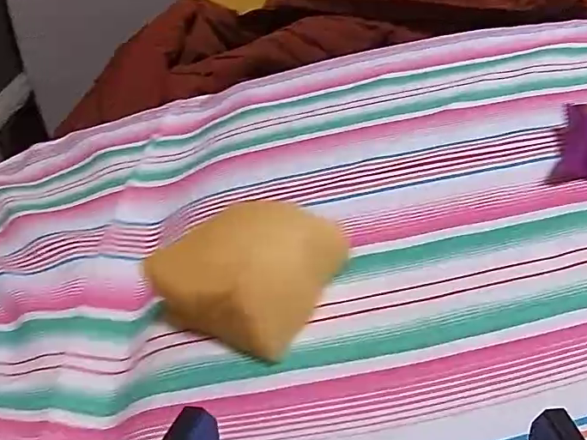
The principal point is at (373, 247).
**Where in 3D space is the yellow sponge, relative to the camera? Use the camera axes x right, y down, z forward and give the answer in centimetres.**
-4.5, 0.3, 18.4

